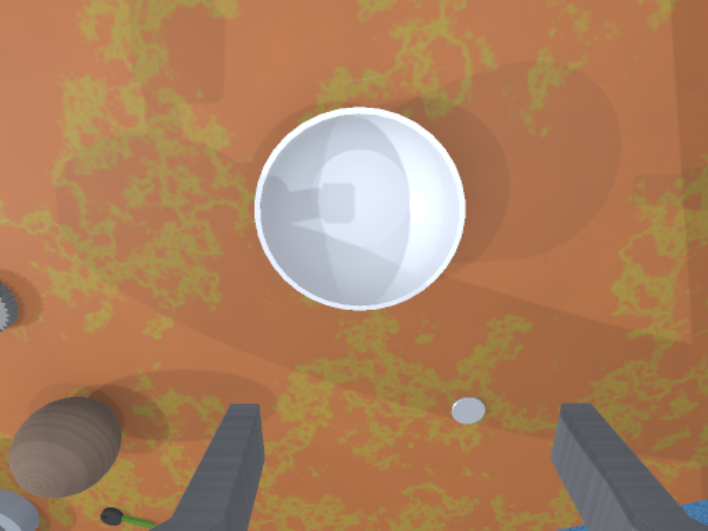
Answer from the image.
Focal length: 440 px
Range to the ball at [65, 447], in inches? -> I'd say 11.2 in.
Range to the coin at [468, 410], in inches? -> I'd say 13.0 in.
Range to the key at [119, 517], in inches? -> I'd say 15.2 in.
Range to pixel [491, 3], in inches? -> I'd say 8.9 in.
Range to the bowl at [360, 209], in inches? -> I'd say 10.6 in.
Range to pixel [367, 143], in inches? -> I'd say 9.8 in.
